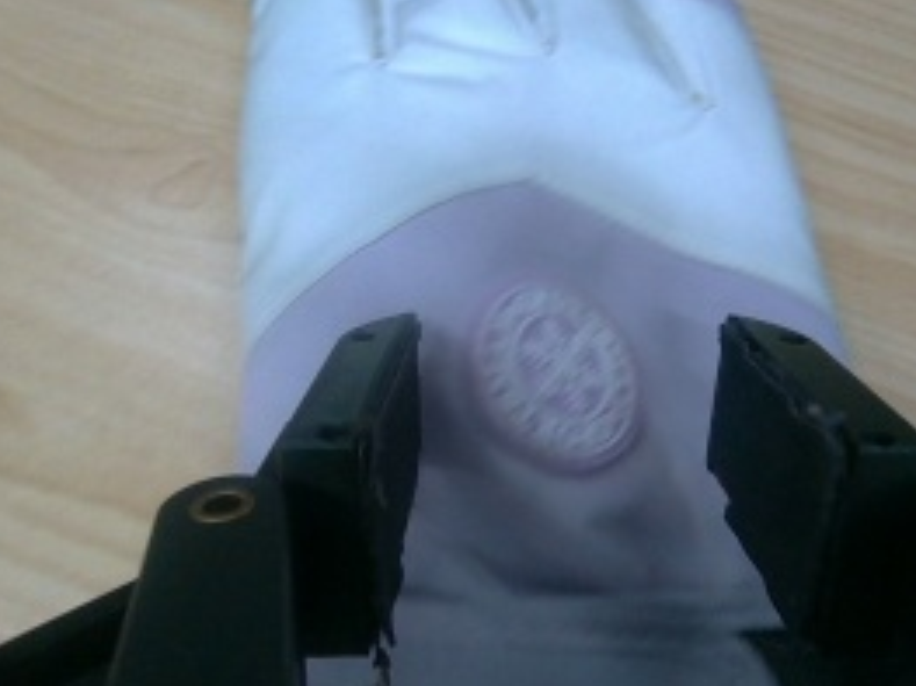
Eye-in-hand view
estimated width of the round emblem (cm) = 2.3
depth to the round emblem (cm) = 9.8
